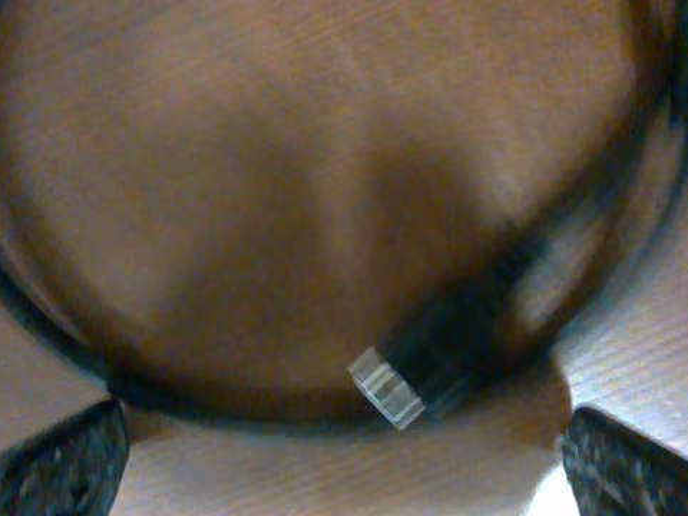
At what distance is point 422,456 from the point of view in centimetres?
10.1

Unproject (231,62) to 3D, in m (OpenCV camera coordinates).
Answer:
(-0.024, -0.041, 0.098)

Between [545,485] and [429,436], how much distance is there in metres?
0.028

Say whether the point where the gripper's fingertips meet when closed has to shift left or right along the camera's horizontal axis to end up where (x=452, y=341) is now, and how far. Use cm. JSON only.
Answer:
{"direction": "right", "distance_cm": 2.2}

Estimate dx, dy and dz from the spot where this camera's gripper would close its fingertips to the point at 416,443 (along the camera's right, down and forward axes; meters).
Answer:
(0.015, 0.006, 0.006)

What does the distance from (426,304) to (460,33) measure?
5.7cm

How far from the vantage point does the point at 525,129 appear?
9.7 centimetres

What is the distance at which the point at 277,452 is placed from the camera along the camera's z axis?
10.2 centimetres

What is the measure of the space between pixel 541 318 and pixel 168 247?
81 mm

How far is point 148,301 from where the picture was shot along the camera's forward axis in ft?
0.330

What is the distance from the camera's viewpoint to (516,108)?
96 mm

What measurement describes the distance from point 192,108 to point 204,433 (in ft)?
0.230

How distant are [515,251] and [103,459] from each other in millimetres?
90

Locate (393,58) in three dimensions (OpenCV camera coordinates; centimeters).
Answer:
(1.0, -4.2, 9.7)

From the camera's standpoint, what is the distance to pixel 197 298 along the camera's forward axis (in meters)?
0.100

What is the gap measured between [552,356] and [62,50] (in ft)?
0.403

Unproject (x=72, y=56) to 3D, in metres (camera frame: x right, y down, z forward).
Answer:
(-0.058, -0.043, 0.098)

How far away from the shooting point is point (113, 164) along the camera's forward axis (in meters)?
0.099

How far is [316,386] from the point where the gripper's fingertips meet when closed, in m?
0.011

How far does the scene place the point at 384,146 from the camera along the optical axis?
98 mm

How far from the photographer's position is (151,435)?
10.2 centimetres
